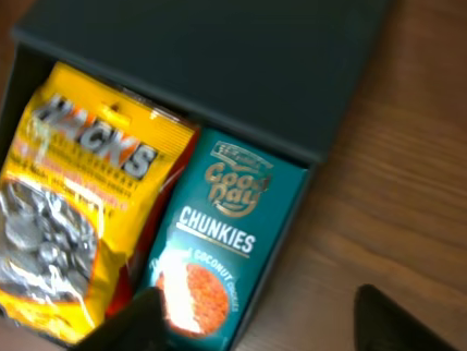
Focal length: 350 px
Operator: Does the extended centerline of the gripper come within 1.7 in of the yellow bag near (99,145)?
Robot: no
Operator: lateral delta fingertips to the box near (247,57)
(in inches) Digits only. Use signs: + is left.
Robot: 0.2
Operator: Along the tool's pointing axis, how far past the tip is the yellow bag near (99,145) in inches? Digits only.
Robot: 5.4
Operator: For the gripper to line up with the box near (247,57), what vertical move in the gripper's own frame is needed in inches? Digits only. Use signs: + is up.
Robot: 2.1
Operator: How much more forward travel do the fingers need to be level with the box near (247,57) in inches? Digits only.
Robot: 5.7
